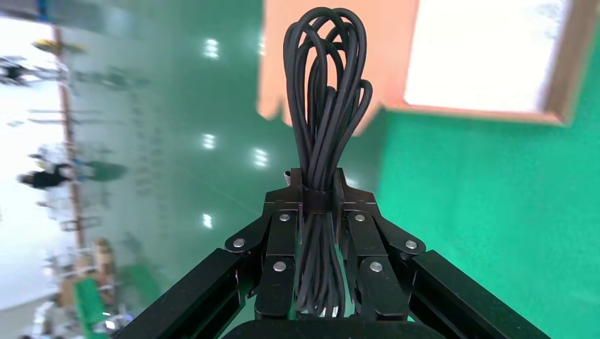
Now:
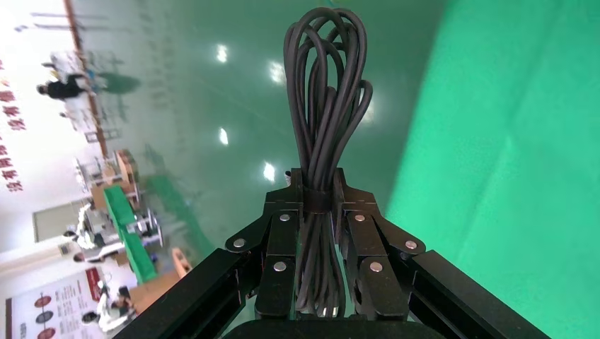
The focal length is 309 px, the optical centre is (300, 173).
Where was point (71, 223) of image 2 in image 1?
[28, 326]
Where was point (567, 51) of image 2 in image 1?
[479, 181]
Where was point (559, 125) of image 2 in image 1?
[487, 239]
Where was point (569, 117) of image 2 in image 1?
[493, 233]
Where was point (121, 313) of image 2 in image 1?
out of view
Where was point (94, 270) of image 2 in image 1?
out of view
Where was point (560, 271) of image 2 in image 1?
out of view
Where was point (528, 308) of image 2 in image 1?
out of view
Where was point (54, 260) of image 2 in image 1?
out of view
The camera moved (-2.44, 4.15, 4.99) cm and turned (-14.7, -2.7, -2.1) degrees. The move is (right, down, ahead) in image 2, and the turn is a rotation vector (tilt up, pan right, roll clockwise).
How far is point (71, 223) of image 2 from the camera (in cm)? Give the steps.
Same point in image 1: (28, 326)
Lens distortion: small
With the camera's turn undone = (28, 326) rotated by (14.7, 2.7, 2.1) degrees = (69, 225)
Shift in x = 69 − 71 = -2 px, too small to triangulate
Depth by eye ≈ 616.3 cm
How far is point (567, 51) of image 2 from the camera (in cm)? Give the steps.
Same point in image 1: (479, 181)
Lens distortion: small
With the camera's turn undone = (479, 181) rotated by (14.7, 2.7, 2.1) degrees = (505, 107)
Shift in x = 505 − 567 = -62 px
Pixels from centre = 505 − 300 = 205 px
Depth = (focal length × move right − pixels from centre × move ahead) / shift = (309 × (-2.44) − 205 × 4.99) / (-62) = (-753.96 − 1022.95) / (-62) = -1776.91 / (-62) = 28.7 cm
